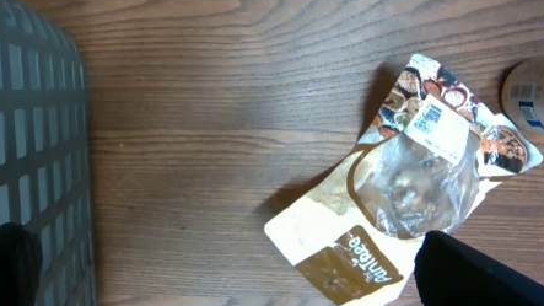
<question>Can I get the width of the white label at pixel [439, 129]?</question>
<answer>4.9 cm</answer>
<question>From this vantage point, how far off is the white label at pixel [439, 129]?</question>
<answer>31.9 cm</answer>
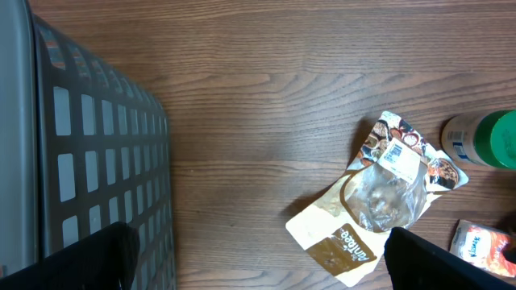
<question>From this vantage point, how far off is the bottle?</question>
<answer>29.2 cm</answer>
